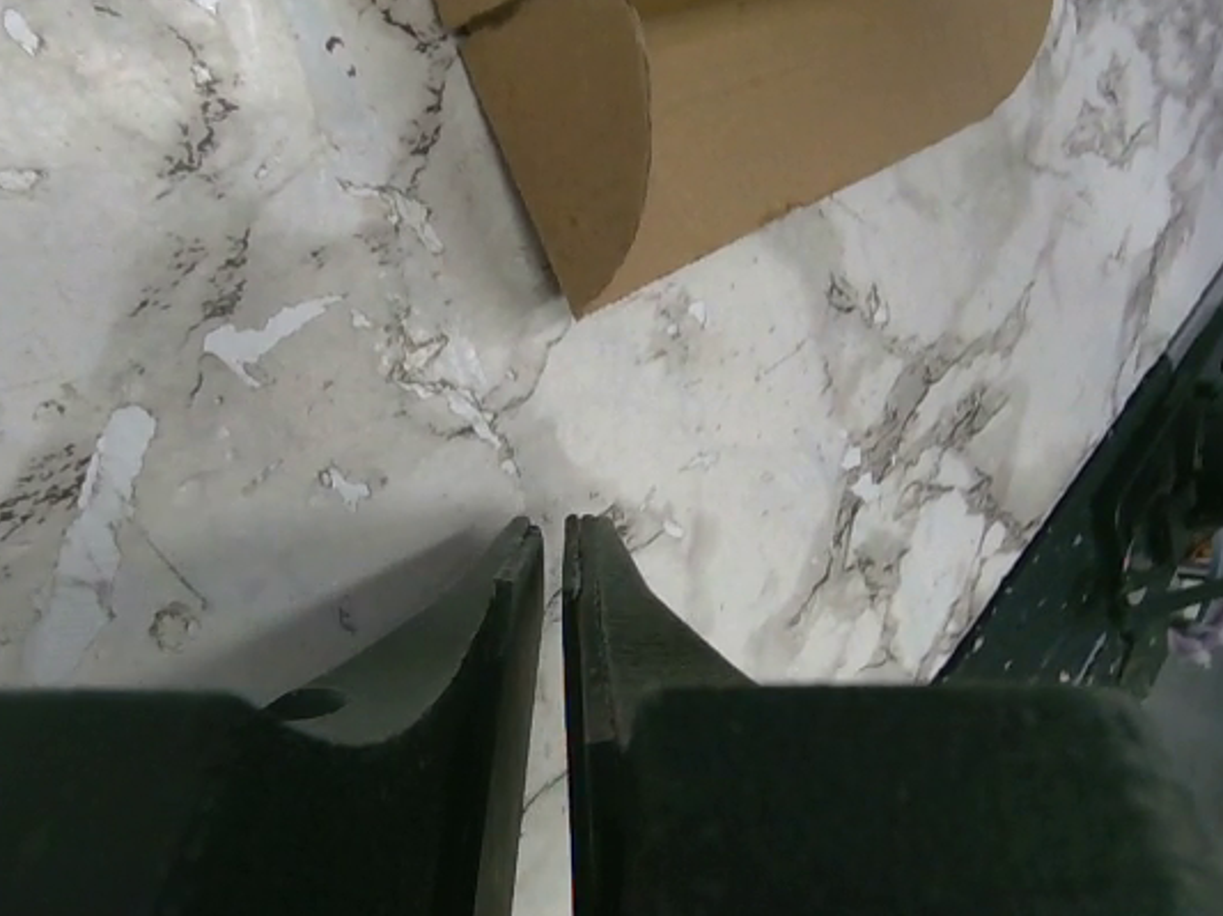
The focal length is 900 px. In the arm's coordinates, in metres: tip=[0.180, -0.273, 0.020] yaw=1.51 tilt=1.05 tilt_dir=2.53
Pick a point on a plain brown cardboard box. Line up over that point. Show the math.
Plain brown cardboard box: pixel (710, 42)
Spot straight below the gripper: (516, 527)
Gap right in the image ≈ 0.044 m
Gap up in the image ≈ 0.092 m
Image right, in the arm's axes = (cos(yaw), sin(yaw)) = (cos(1.51), sin(1.51)) = (0.061, 0.998)
Image up, in the arm's axes = (-sin(yaw), cos(yaw)) = (-0.998, 0.061)
Move = gap right · image right + gap up · image up = 0.044 · (0.061, 0.998) + 0.092 · (-0.998, 0.061) = (-0.089, 0.050) m
New position = tip + move = (0.180, -0.273) + (-0.089, 0.050) = (0.091, -0.223) m
Distance to move = √((-0.089)² + 0.050²) = 0.102 m
Already lined up (within 0.02 m)? 0.102 ≥ 0.02, so no
